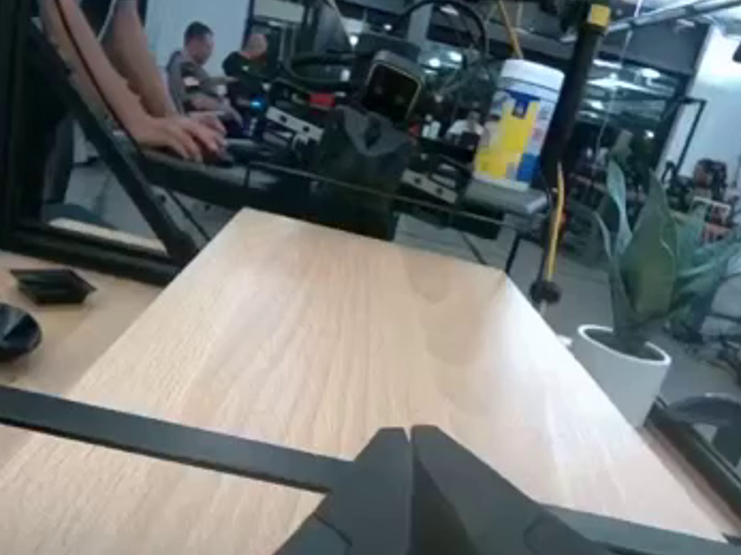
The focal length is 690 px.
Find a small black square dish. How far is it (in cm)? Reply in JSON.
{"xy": [56, 287], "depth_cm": 64.1}
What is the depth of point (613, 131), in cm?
476.2
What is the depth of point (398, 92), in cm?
59.6
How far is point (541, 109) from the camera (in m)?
1.175
